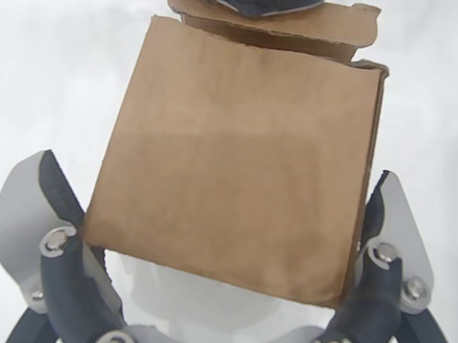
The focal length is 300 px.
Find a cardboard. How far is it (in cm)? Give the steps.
Pixel: (235, 172)
Opposite edges: (119, 114), (370, 161)
Size in pixels = sqrt((370 - 119)**2 + (161 - 114)**2) = 255 px
Physical size ~ 8.2 cm
Distance from the camera = focal length * physical size / size in pixels = 300 * 8.2 / 255 = 9.6 cm
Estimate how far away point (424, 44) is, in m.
0.190
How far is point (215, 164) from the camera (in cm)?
8.9
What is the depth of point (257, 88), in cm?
9.6
